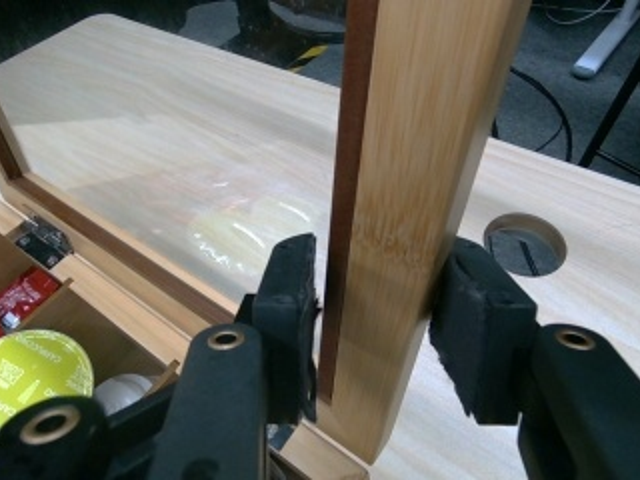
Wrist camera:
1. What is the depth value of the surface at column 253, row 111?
0.380 metres.
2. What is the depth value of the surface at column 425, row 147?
0.070 metres.
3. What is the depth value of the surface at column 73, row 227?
0.213 metres.
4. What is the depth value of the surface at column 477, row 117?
0.067 metres.
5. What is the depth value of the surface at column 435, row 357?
0.234 metres.
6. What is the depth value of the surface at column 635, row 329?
0.231 metres.
